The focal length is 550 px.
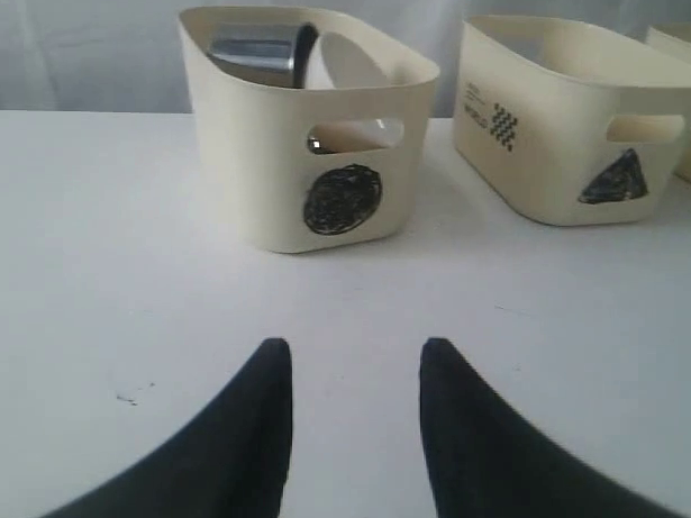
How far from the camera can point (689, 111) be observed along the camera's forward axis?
47.3cm

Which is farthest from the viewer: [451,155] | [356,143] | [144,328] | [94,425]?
[451,155]

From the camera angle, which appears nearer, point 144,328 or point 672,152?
point 144,328

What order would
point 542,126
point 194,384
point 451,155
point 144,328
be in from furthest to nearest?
point 451,155
point 542,126
point 144,328
point 194,384

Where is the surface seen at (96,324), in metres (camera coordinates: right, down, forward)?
(-0.162, 0.042, 0.366)

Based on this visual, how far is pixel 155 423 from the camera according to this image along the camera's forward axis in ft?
1.011

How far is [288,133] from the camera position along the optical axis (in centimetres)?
37.5

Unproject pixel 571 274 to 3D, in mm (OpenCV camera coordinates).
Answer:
(190, 13, 467)

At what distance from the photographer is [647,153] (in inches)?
19.28

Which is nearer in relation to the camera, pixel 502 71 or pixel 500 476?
pixel 500 476

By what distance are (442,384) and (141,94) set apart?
0.715 meters

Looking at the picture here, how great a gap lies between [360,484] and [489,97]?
40.3 centimetres

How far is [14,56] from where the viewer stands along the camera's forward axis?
2.206 feet

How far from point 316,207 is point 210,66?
12.5 cm

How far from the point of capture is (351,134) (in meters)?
0.415

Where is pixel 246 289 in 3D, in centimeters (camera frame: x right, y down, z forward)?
(-7.3, 2.2, 41.0)

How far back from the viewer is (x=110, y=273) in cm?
41.1

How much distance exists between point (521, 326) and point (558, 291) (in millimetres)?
62

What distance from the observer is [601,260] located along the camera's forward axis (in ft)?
1.606

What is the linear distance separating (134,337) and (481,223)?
12.73 inches

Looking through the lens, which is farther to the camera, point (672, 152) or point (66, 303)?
point (672, 152)

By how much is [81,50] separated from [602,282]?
645 mm

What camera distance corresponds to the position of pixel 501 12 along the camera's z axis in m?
0.741
